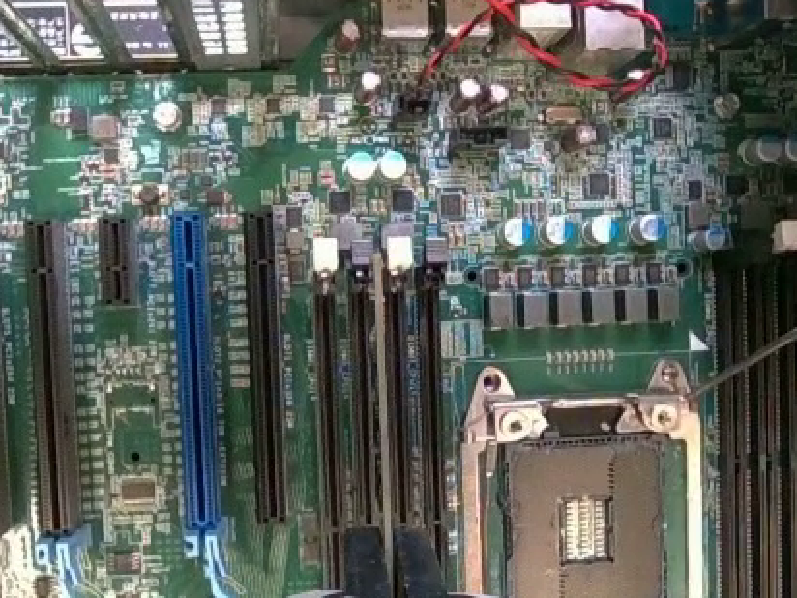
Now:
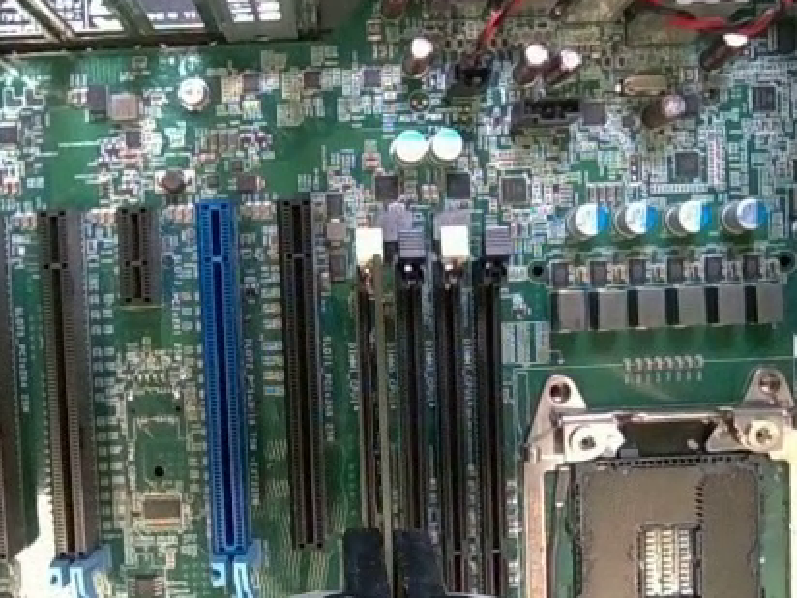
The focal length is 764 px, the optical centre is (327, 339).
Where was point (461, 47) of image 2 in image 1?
[405, 79]
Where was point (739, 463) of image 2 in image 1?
[644, 442]
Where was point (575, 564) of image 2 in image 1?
[505, 532]
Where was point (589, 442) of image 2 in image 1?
[516, 425]
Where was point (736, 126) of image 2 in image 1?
[639, 152]
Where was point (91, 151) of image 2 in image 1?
[73, 166]
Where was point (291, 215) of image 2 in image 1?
[256, 226]
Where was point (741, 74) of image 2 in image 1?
[644, 107]
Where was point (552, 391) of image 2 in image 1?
[485, 381]
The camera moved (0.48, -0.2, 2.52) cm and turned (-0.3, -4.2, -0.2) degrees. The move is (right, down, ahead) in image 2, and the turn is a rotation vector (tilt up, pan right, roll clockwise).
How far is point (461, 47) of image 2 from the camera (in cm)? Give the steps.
Same point in image 1: (405, 79)
Lens distortion: small
Corrected for the turn = (405, 79) rotated by (0.3, 4.2, 0.2) degrees = (463, 72)
Parallax in y = 72 − 47 = 25 px
Pixels from centre = 72 − 339 = -267 px
Depth = (focal length × move down − pixels from centre × move ahead) ÷ parallax = (764 × (-0.2) − (-267) × 2.52) ÷ 25 = (-152.8 − (-672.84)) ÷ 25 = 520.04 ÷ 25 = 20.8 cm
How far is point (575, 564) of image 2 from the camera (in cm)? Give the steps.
Same point in image 1: (505, 532)
Lens distortion: small
Corrected for the turn = (505, 532) rotated by (0.3, 4.2, 0.2) degrees = (564, 532)
Parallax in y = 532 − 564 = -32 px
Pixels from centre = 532 − 339 = 193 px
Depth = (focal length × move down − pixels from centre × move ahead) ÷ parallax = (764 × (-0.2) − 193 × 2.52) ÷ (-32) = (-152.8 − 486.36) ÷ (-32) = -639.16 ÷ (-32) = 20.0 cm
